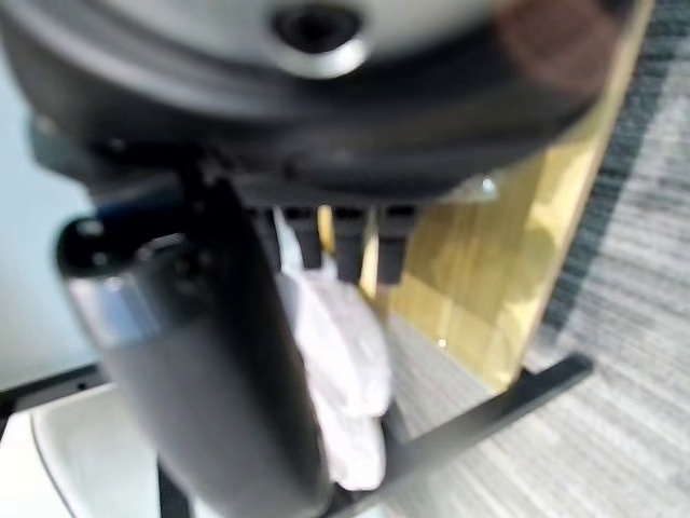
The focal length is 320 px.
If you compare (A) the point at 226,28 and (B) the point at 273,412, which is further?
(B) the point at 273,412

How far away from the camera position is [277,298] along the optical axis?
67 mm

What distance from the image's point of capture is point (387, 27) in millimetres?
38

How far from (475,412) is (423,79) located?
1.176 feet

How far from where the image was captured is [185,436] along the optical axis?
0.202ft

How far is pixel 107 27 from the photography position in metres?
0.04

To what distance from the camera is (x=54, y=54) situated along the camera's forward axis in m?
0.04

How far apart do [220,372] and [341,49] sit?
5.4 centimetres

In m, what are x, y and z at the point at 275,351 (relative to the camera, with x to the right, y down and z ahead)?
(-0.014, 0.016, 0.065)

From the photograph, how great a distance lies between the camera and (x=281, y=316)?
0.07 meters

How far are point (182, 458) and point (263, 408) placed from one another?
18 millimetres

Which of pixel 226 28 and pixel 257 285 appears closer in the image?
pixel 226 28

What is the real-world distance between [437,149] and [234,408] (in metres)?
0.06

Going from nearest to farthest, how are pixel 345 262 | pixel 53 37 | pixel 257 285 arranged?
pixel 53 37
pixel 257 285
pixel 345 262

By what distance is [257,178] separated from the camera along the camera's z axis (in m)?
0.06

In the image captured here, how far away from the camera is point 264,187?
6.5 cm

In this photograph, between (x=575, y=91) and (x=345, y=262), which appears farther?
(x=345, y=262)

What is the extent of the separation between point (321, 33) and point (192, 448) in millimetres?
73

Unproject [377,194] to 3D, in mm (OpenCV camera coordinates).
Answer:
(7, -15, 65)

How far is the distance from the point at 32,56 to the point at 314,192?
4.3 centimetres

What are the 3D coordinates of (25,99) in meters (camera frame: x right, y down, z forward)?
(-0.042, -0.023, 0.042)

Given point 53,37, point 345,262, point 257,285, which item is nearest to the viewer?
point 53,37

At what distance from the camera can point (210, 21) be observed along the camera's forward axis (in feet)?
0.12
